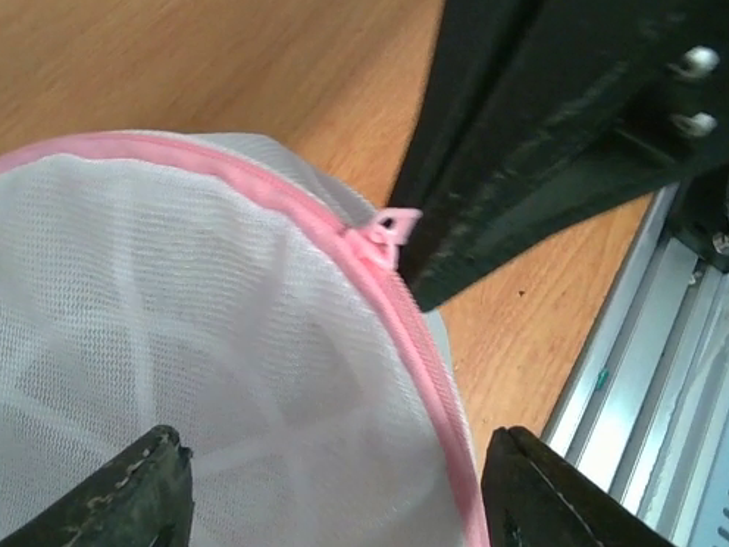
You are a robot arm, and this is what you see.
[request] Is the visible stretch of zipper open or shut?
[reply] The stretch of zipper in view looks shut.
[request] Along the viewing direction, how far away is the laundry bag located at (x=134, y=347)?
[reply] About 13.9 cm.
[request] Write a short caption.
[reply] A black robotic gripper reaches the zipper pull of a mesh bag on a wooden surface.
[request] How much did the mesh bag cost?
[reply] The photo doesn't show a price, so I can't tell what it cost.
